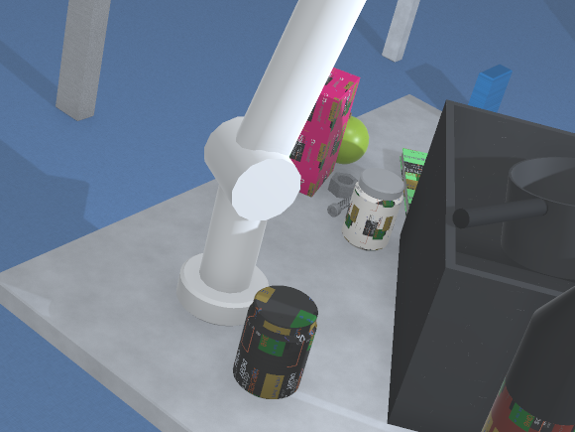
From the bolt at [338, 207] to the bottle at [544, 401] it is 1.9 ft.
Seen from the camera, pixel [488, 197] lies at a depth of 5.0 ft.
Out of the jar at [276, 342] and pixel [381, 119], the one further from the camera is pixel [381, 119].
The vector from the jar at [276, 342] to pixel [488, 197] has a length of 1.6 ft.
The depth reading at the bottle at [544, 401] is 3.5 ft.
